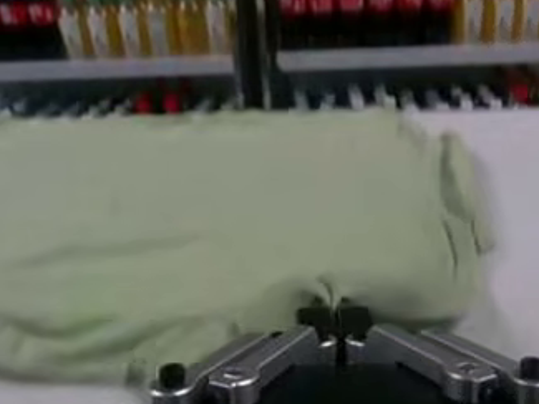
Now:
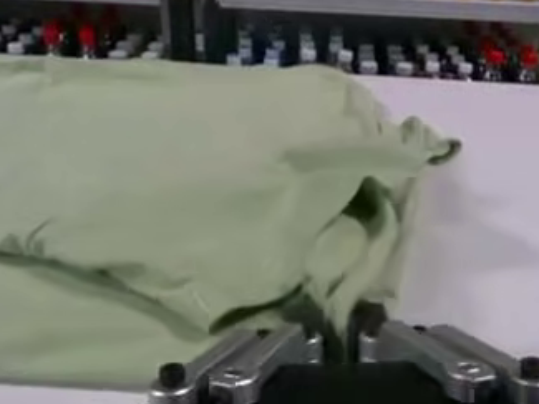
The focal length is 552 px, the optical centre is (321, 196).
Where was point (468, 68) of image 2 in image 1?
[498, 104]
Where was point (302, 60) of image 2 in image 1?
[352, 108]
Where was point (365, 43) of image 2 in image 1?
[406, 90]
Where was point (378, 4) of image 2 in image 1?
[415, 56]
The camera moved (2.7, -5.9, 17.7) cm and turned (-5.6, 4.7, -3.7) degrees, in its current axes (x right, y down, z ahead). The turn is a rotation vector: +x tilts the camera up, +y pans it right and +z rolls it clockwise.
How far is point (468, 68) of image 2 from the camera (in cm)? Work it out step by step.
Same point in image 1: (498, 104)
Lens distortion: small
Without the rotation = (498, 104) rotated by (5.6, -4.7, 3.7) degrees = (459, 61)
Shift in x = 459 - 468 = -9 px, too small to triangulate
Depth ~ 122.6 cm
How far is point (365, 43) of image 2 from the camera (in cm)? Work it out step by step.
Same point in image 1: (406, 90)
Lens distortion: small
Without the rotation = (406, 90) rotated by (5.6, -4.7, 3.7) degrees = (370, 39)
Shift in x = 370 - 365 = 5 px, too small to triangulate
Depth ~ 137.3 cm
